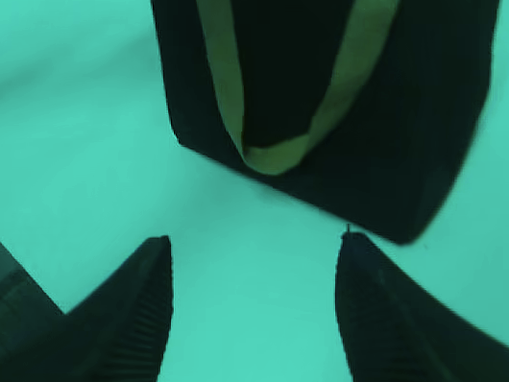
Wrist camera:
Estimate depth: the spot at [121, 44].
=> 21.9 inches
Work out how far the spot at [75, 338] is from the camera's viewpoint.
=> 3.0 inches
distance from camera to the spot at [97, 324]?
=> 3.1 inches
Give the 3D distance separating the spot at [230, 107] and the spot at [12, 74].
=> 13.3 inches
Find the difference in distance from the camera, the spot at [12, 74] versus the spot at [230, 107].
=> 7.7 inches
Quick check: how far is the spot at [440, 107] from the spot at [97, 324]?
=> 10.4 inches
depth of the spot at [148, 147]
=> 18.3 inches
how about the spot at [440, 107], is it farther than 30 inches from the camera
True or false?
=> False
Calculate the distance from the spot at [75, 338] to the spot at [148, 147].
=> 15.8 inches
